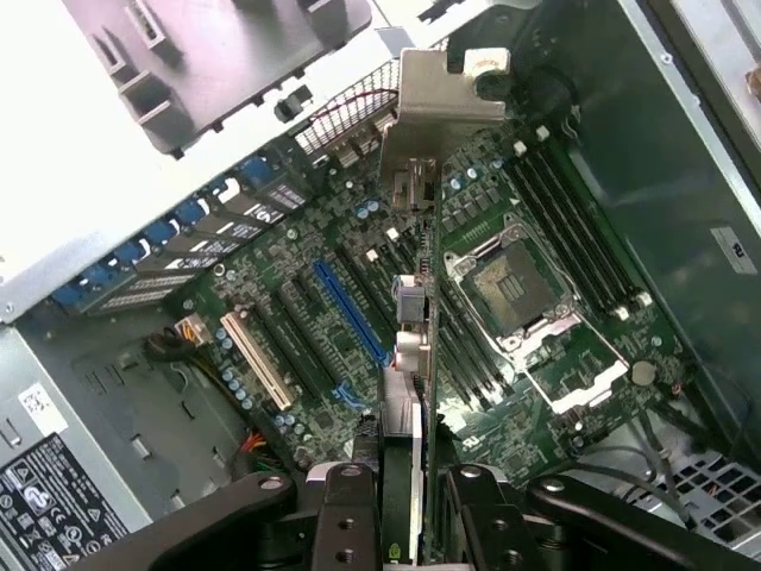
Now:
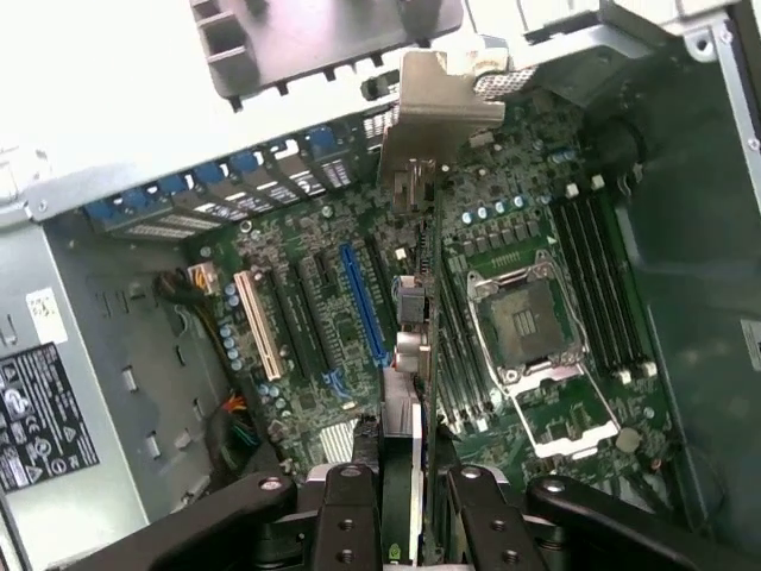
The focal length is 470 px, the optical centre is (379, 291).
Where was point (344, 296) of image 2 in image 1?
[331, 310]
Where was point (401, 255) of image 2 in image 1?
[373, 256]
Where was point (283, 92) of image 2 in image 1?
[219, 130]
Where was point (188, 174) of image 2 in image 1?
[141, 238]
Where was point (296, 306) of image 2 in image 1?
[288, 332]
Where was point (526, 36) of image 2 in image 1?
[420, 17]
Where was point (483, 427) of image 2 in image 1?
[498, 399]
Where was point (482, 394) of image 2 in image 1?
[489, 367]
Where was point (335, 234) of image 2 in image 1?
[306, 254]
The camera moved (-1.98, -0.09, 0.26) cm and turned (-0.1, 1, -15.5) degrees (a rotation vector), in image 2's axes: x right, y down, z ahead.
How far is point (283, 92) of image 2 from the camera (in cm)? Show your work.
In image 1: (219, 130)
Lens distortion: small
Without the rotation = (219, 130) rotated by (0.1, -1, 15.5) degrees = (259, 90)
Parallax in x = 259 - 283 = -24 px
Pixels from centre = 259 - 379 = -120 px
Depth = (focal length · move right - pixels from centre · move ahead) / parallax = (470 · (-1.98) - (-120) · 0.26) / (-24) = (-930.6 - (-31.2)) / (-24) = -899.4 / (-24) = 37.5 cm
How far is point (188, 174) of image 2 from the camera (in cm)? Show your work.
In image 1: (141, 238)
Lens distortion: small
Without the rotation = (141, 238) rotated by (0.1, -1, 15.5) degrees = (154, 173)
Parallax in x = 154 - 188 = -34 px
Pixels from centre = 154 - 379 = -225 px
Depth = (focal length · move right - pixels from centre · move ahead) / parallax = (470 · (-1.98) - (-225) · 0.26) / (-34) = (-930.6 - (-58.5)) / (-34) = -872.1 / (-34) = 25.7 cm
